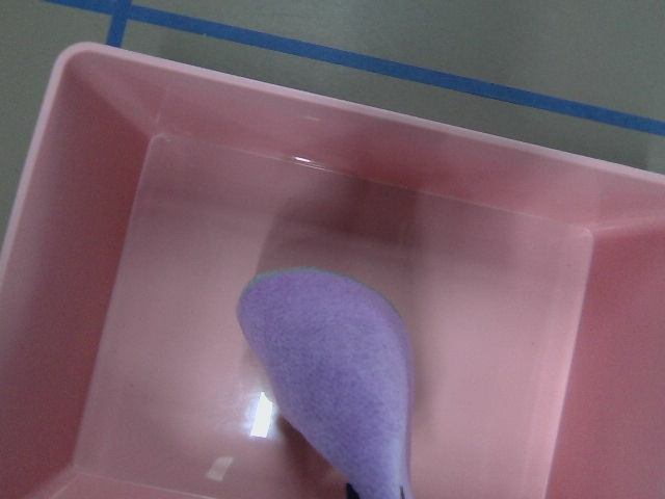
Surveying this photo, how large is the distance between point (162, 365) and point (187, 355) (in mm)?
17

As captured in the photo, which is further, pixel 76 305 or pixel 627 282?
pixel 627 282

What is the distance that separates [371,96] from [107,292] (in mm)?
213

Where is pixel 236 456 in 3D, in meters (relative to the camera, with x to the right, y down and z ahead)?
(-0.062, 0.133, 0.306)

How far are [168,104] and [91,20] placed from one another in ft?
0.384

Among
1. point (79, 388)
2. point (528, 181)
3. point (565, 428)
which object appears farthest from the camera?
point (565, 428)

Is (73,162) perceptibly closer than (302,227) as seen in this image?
Yes

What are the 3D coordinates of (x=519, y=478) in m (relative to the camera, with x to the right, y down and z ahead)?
(0.122, 0.152, 0.315)

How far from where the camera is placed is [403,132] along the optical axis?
0.230 m

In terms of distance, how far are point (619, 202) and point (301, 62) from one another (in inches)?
8.39

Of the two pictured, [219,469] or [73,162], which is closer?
[73,162]

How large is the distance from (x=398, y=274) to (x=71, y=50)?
0.713 ft

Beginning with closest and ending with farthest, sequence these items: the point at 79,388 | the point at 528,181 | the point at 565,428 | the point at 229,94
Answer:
the point at 229,94 → the point at 528,181 → the point at 79,388 → the point at 565,428

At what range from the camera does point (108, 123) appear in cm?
25.8

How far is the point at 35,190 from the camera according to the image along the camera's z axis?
21.5 centimetres

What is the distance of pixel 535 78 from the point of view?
33.1cm

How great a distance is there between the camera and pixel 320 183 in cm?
31.7

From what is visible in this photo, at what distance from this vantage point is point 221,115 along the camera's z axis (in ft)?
0.865

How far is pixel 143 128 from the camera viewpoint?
0.297 metres

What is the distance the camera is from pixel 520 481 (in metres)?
0.315

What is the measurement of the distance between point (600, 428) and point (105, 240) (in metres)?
0.316

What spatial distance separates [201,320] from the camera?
309 millimetres

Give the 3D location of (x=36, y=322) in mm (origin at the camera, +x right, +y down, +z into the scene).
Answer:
(-147, 37, 237)
